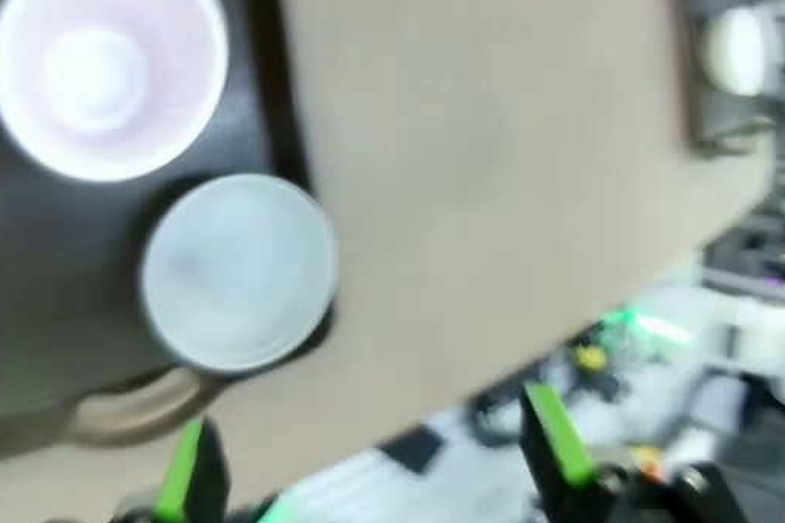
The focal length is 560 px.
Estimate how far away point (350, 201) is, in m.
0.411
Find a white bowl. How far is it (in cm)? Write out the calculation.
Pixel: (239, 263)
Endpoints: (239, 175), (239, 371)
Apparent span = 371 - 175 = 196 px
Physical span ≈ 12.4 cm
Depth = focal length · physical span / apparent span = 560 · 12.4 / 196 = 35.4 cm
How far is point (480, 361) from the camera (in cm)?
51.8
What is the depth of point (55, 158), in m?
0.207
